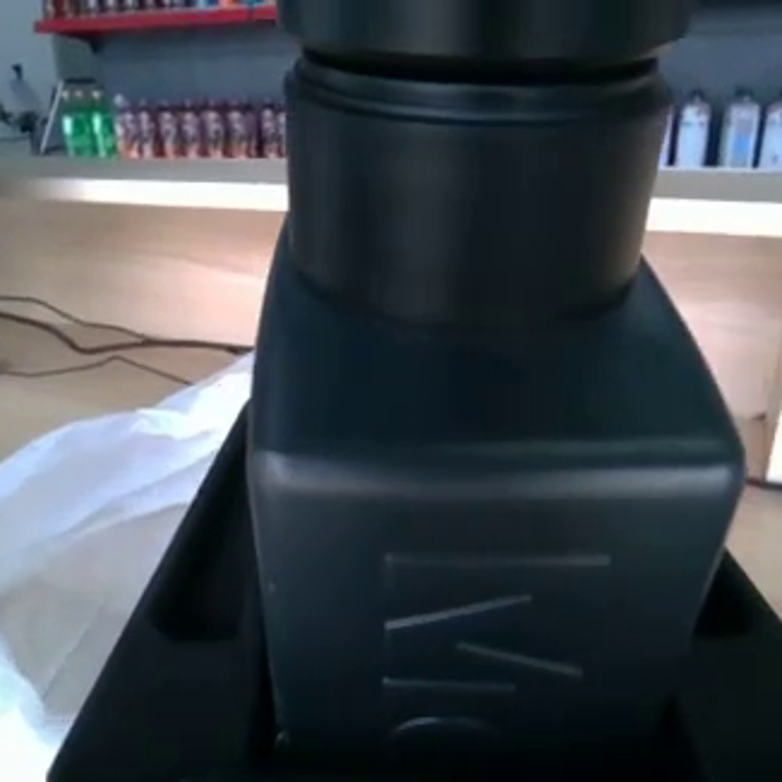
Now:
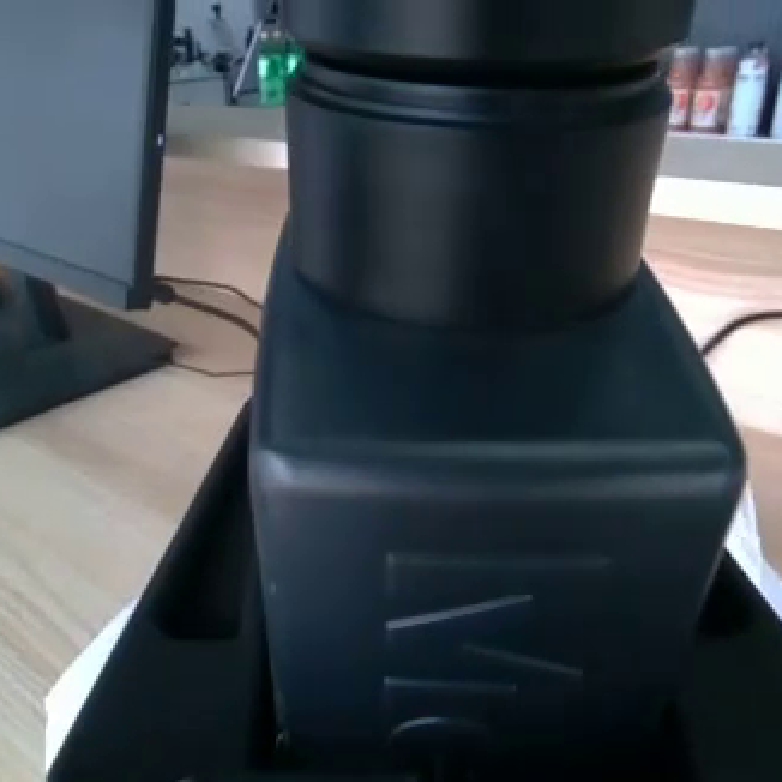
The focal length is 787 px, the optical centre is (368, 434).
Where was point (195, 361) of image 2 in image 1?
[14, 366]
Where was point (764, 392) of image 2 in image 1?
hidden
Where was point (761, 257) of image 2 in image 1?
hidden
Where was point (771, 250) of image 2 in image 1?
hidden
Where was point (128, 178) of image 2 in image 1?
out of view
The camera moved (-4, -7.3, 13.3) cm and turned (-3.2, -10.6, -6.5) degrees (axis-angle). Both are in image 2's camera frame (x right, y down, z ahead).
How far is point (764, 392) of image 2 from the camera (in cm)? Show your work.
In image 1: hidden, so can't triangulate
Depth ≈ 51.0 cm
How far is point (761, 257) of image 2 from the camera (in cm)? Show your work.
In image 1: hidden, so can't triangulate
Depth ≈ 47.7 cm
